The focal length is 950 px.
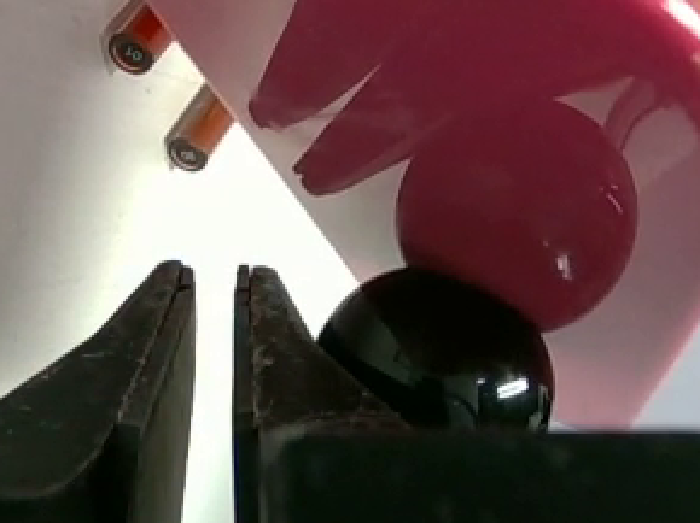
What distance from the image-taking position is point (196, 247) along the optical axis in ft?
1.061

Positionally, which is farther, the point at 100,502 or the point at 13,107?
the point at 13,107

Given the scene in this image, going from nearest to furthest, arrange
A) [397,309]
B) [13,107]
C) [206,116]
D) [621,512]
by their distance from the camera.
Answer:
[621,512], [397,309], [13,107], [206,116]

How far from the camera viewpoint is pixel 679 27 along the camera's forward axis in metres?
0.059

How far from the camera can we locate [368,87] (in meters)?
0.081

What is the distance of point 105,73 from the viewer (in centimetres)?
24.4

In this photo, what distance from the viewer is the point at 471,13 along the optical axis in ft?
0.213

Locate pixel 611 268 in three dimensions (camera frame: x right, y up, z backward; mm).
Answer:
(26, -1, -97)

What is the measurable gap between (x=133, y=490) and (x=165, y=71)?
0.205 metres

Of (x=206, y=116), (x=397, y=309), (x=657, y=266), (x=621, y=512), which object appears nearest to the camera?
(x=621, y=512)

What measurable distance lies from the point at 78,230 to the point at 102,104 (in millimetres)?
34

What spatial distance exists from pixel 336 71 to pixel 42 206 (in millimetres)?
161

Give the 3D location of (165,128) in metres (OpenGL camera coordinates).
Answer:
(-0.057, 0.041, -0.285)

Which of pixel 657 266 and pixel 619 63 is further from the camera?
pixel 657 266

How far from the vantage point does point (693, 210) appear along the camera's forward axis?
80mm

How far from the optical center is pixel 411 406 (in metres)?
0.113

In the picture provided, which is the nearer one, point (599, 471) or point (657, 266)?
point (599, 471)

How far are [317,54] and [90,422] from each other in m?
0.038

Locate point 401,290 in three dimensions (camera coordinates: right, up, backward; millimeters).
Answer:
(6, -3, -119)

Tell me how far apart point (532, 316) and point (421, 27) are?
0.196ft

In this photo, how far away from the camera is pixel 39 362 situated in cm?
23.4

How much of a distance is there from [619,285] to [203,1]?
5.2cm

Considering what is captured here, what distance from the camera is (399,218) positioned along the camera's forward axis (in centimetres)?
10.9
